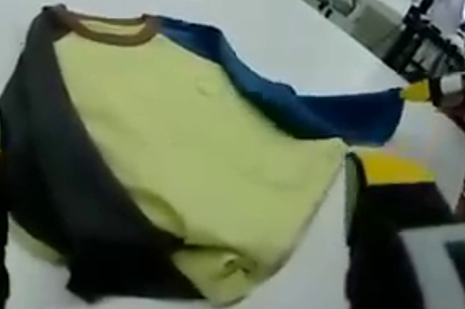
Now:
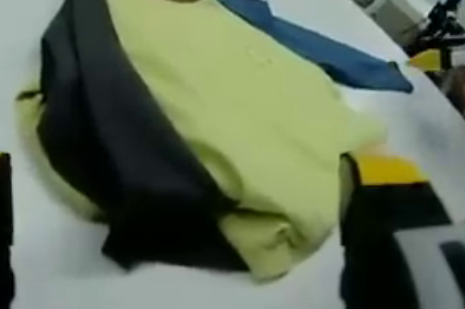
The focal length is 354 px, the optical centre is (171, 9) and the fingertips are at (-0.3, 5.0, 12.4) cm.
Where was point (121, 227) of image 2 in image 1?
[78, 268]
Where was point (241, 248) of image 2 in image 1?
[195, 279]
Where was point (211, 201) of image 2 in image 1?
[156, 241]
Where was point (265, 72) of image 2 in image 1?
[213, 105]
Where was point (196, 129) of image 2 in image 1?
[138, 176]
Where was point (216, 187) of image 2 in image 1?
[158, 229]
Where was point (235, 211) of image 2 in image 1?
[183, 247]
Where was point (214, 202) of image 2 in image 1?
[160, 242]
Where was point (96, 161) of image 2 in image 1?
[49, 211]
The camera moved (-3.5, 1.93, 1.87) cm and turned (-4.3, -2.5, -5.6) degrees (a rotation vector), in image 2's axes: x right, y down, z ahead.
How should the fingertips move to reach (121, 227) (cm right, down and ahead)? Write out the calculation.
Match in image 1: (78, 268)
Lens distortion: too large to triangulate
Depth ≈ 15.5 cm
Right of the camera ≈ -2.6 cm
Down from the camera ≈ 11.2 cm
From the fingertips = (right, down, depth) - fingertips = (-2.6, 11.2, 15.5) - (-0.3, 5.0, 12.4) = (-2.3, 6.2, 3.1) cm
Between the fingers? no
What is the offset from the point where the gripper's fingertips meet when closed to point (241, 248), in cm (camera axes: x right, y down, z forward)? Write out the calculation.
Match in image 1: (195, 279)
Lens distortion: too large to triangulate
Depth ≈ 17.1 cm
Right of the camera ≈ 4.1 cm
Down from the camera ≈ 14.1 cm
From the fingertips = (right, down, depth) - fingertips = (4.1, 14.1, 17.1) - (-0.3, 5.0, 12.4) = (4.4, 9.1, 4.7) cm
Between the fingers? no
